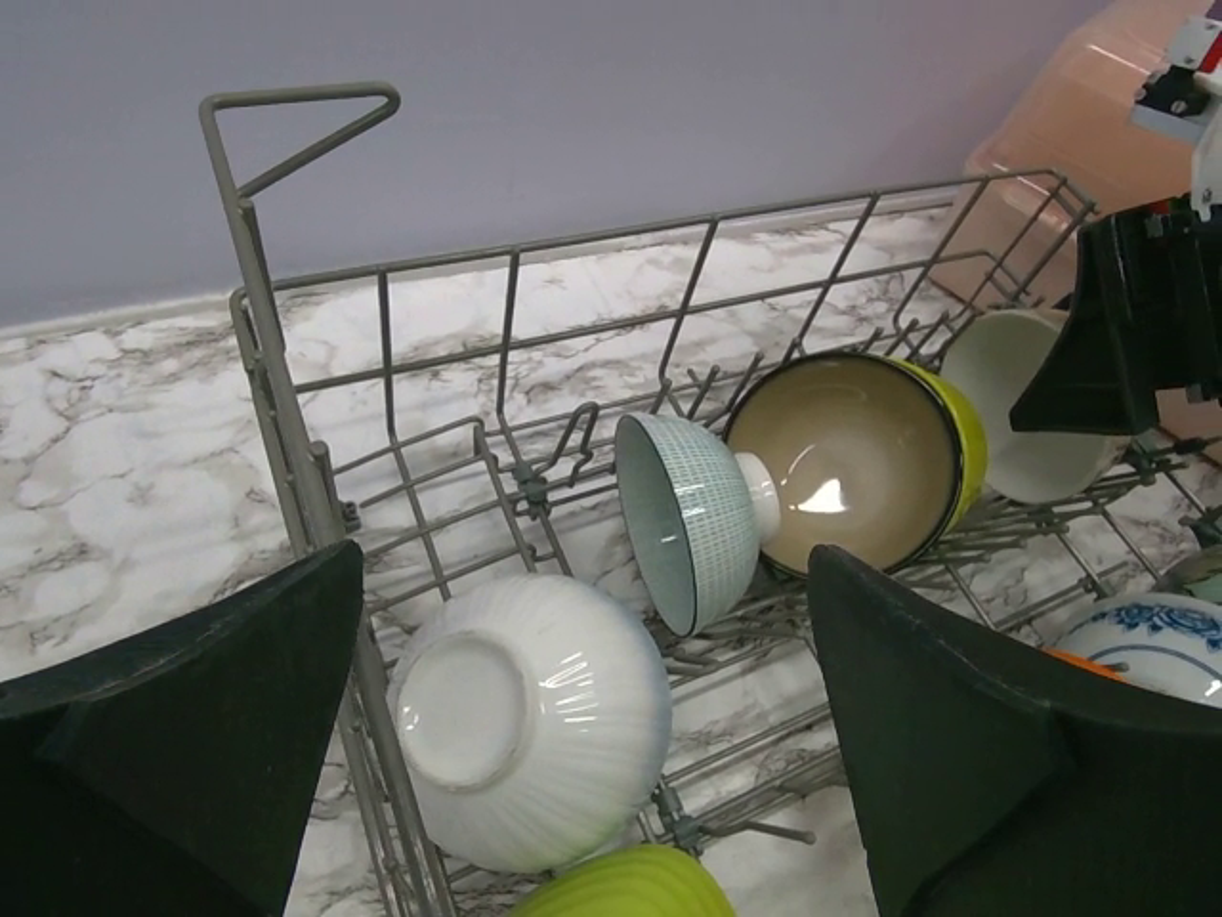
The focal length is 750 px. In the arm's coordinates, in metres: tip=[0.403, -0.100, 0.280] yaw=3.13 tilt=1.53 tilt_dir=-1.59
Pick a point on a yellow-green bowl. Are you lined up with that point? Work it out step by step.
Yellow-green bowl: pixel (652, 879)
Where the gripper would land if lowered vertically: (530, 762)
Gap right in the image ~ 0.047 m
Gap up in the image ~ -0.030 m
Image right, in the arm's axes = (cos(yaw), sin(yaw)) = (cos(3.13), sin(3.13)) = (-1.000, 0.012)
Image up, in the arm's axes = (-sin(yaw), cos(yaw)) = (-0.012, -1.000)
Move = gap right * image right + gap up * image up = 0.047 * (-1.000, 0.012) + (-0.030) * (-0.012, -1.000) = (-0.047, 0.031) m
Goal = tip + move = (0.403, -0.100) + (-0.047, 0.031) = (0.356, -0.069) m
Length of the move = sqrt((-0.047)**2 + 0.031**2) = 0.056 m
Lined up (within 0.02 m)? 0.056 >= 0.02, so no
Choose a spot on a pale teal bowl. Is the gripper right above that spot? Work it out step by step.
Pale teal bowl: pixel (697, 501)
Where the gripper would land if lowered vertically: (530, 762)
Gap right in the image ~ 0.065 m
Gap up in the image ~ 0.113 m
Image right, in the arm's axes = (cos(yaw), sin(yaw)) = (cos(3.13), sin(3.13)) = (-1.000, 0.012)
Image up, in the arm's axes = (-sin(yaw), cos(yaw)) = (-0.012, -1.000)
Move = gap right * image right + gap up * image up = 0.065 * (-1.000, 0.012) + 0.113 * (-0.012, -1.000) = (-0.066, -0.112) m
Goal = tip + move = (0.403, -0.100) + (-0.066, -0.112) = (0.337, -0.212) m
Length of the move = sqrt((-0.066)**2 + (-0.112)**2) = 0.130 m
Lined up (within 0.02 m)? 0.130 >= 0.02, so no
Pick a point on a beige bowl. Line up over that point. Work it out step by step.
Beige bowl: pixel (854, 440)
Where the gripper would land if lowered vertically: (530, 762)
Gap right in the image ~ 0.169 m
Gap up in the image ~ 0.191 m
Image right, in the arm's axes = (cos(yaw), sin(yaw)) = (cos(3.13), sin(3.13)) = (-1.000, 0.012)
Image up, in the arm's axes = (-sin(yaw), cos(yaw)) = (-0.012, -1.000)
Move = gap right * image right + gap up * image up = 0.169 * (-1.000, 0.012) + 0.191 * (-0.012, -1.000) = (-0.171, -0.189) m
Goal = tip + move = (0.403, -0.100) + (-0.171, -0.189) = (0.232, -0.289) m
Length of the move = sqrt((-0.171)**2 + (-0.189)**2) = 0.255 m
Already lined up (within 0.02 m)? 0.255 >= 0.02, so no
